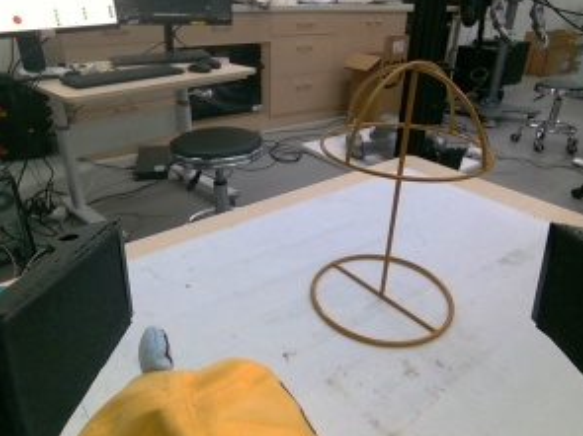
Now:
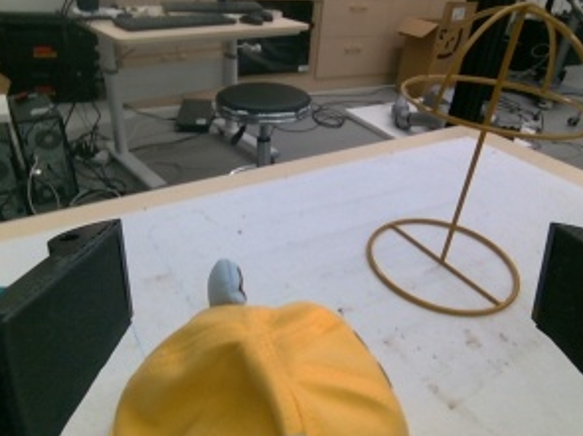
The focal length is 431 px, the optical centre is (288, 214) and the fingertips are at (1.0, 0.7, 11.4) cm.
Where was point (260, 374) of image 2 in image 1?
out of view
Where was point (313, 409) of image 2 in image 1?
out of view
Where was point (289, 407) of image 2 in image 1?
out of view
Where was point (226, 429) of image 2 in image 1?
out of view
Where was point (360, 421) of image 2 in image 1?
out of view
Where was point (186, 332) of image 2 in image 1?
[114, 404]
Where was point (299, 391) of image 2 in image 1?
out of view
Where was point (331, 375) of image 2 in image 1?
[250, 430]
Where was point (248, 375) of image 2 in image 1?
out of view
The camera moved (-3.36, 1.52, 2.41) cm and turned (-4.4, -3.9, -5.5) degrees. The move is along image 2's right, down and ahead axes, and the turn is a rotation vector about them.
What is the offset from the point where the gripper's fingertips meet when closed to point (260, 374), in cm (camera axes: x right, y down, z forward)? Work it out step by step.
Same point in image 1: out of view, so can't triangulate
Estimated depth ~ 18.4 cm
Right of the camera = (x - centre x) * depth / focal length = (260 - 288) * 18.4 / 431 = -1.2 cm
Down from the camera = (y - centre y) * depth / focal length = (374 - 214) * 18.4 / 431 = 6.8 cm
Offset = (right, down, depth) - fingertips = (-1.2, 6.8, 18.4) - (1.0, 0.7, 11.4) = (-2.2, 6.1, 7.0) cm
Between the fingers? no
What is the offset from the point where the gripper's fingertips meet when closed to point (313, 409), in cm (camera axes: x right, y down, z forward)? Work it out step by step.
Same point in image 1: out of view, so can't triangulate
Estimated depth ~ 17.9 cm
Right of the camera = (x - centre x) * depth / focal length = (313 - 288) * 17.9 / 431 = 1.0 cm
Down from the camera = (y - centre y) * depth / focal length = (409 - 214) * 17.9 / 431 = 8.1 cm
Offset = (right, down, depth) - fingertips = (1.0, 8.1, 17.9) - (1.0, 0.7, 11.4) = (0.0, 7.4, 6.5) cm
Between the fingers? no
